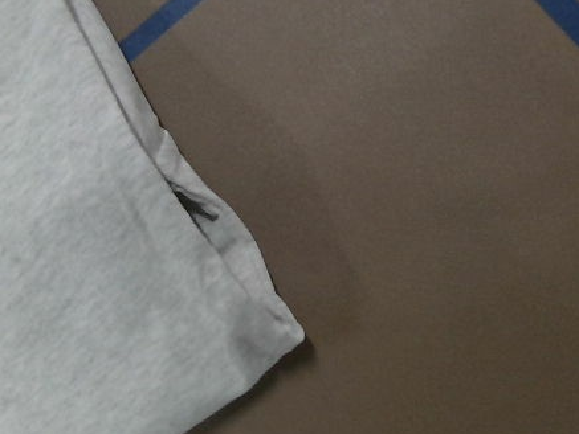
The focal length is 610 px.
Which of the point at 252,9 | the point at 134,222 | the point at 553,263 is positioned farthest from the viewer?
the point at 252,9

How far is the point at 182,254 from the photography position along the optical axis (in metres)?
0.207

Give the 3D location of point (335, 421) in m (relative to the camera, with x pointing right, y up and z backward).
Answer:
(0.015, -0.068, -0.202)

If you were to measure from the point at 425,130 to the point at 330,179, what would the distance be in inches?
1.45

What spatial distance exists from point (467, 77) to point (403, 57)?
2.3 cm

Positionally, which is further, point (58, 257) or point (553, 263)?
point (58, 257)

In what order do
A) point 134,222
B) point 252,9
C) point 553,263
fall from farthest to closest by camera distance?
point 252,9, point 134,222, point 553,263

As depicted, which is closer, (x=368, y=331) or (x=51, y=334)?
(x=368, y=331)

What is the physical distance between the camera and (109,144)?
0.705ft

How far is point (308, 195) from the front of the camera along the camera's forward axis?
217 millimetres

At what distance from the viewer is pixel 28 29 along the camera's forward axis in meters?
0.245

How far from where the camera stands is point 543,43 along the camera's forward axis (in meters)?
0.200

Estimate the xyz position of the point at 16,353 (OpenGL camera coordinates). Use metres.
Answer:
(-0.100, -0.051, -0.228)

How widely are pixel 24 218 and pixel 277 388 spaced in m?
0.110

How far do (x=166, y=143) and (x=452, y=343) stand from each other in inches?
4.85

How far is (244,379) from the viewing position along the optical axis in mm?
204

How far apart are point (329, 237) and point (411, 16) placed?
0.272 ft

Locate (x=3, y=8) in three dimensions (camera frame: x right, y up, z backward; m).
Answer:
(-0.116, 0.085, -0.253)

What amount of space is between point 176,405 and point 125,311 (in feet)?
0.122

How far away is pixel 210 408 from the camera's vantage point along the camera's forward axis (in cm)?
20.7

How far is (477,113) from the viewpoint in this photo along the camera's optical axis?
0.203 m

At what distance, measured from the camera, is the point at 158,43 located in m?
0.247

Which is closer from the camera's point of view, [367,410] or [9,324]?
[367,410]
